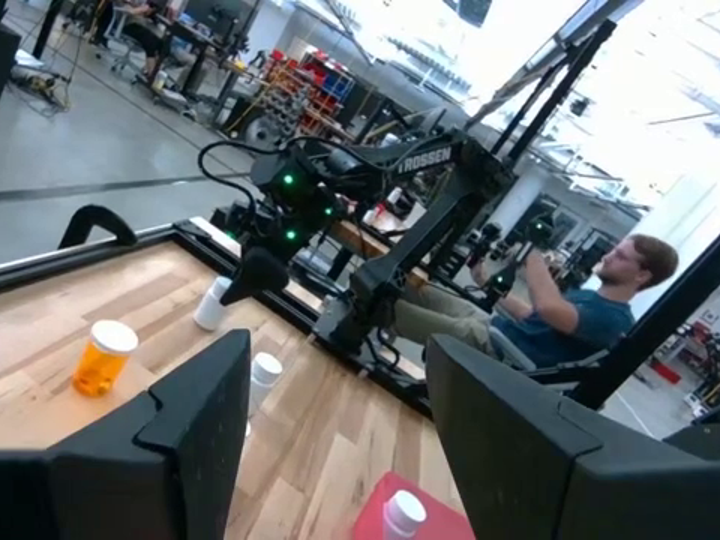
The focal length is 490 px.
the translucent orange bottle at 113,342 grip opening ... 3.8 centimetres
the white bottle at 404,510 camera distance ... 47.4 centimetres
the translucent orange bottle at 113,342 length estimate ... 7.9 centimetres
